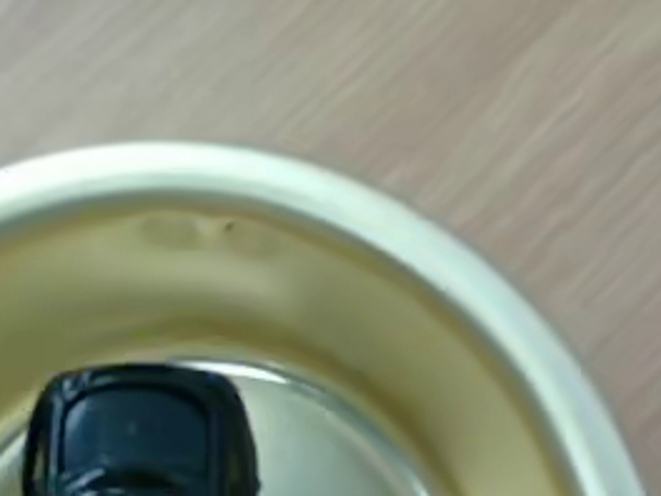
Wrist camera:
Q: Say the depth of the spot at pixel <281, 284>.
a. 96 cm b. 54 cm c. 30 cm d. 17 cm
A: d
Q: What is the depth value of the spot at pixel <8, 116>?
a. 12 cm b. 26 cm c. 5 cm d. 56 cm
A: b
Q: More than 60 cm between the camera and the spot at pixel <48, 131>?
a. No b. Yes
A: a
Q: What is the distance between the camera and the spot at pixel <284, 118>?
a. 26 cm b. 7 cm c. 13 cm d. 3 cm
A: a
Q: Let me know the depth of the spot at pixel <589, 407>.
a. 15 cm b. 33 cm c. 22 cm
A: a
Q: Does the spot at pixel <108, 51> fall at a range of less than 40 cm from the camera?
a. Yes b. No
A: a
